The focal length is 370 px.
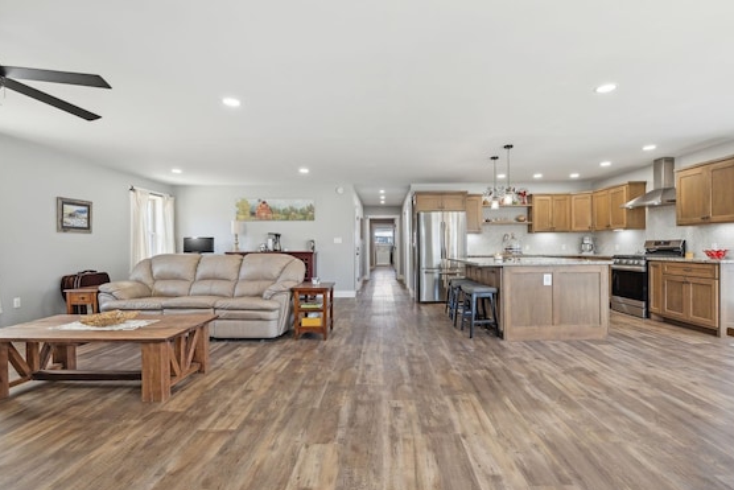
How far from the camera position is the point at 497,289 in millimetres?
4381

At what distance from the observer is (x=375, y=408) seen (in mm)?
2461

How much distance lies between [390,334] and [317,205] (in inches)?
169

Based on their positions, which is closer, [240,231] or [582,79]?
[582,79]

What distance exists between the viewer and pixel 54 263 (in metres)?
5.32

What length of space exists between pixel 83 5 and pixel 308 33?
3.88 ft

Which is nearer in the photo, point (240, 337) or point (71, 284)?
point (240, 337)

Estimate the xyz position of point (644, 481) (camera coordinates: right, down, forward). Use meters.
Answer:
(1.26, 1.07, 1.61)

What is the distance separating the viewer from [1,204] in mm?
4655

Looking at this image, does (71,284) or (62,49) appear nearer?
(62,49)

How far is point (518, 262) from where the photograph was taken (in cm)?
427

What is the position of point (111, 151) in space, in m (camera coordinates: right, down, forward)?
(-3.50, -1.29, 5.35)

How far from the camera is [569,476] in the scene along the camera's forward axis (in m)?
1.67

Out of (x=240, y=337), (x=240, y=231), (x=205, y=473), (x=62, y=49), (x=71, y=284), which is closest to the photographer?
(x=205, y=473)

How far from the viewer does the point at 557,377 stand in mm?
2946

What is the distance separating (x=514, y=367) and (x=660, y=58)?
2592mm

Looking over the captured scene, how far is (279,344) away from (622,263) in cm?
529

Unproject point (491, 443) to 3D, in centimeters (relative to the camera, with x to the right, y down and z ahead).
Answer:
(68, 108, 198)

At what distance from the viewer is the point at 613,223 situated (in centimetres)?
636

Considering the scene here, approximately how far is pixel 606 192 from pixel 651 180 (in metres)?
0.71

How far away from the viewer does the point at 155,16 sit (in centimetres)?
218

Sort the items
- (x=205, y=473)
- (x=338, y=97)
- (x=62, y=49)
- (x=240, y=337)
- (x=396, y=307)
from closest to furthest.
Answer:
(x=205, y=473) → (x=62, y=49) → (x=338, y=97) → (x=240, y=337) → (x=396, y=307)

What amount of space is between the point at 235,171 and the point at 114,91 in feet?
11.0
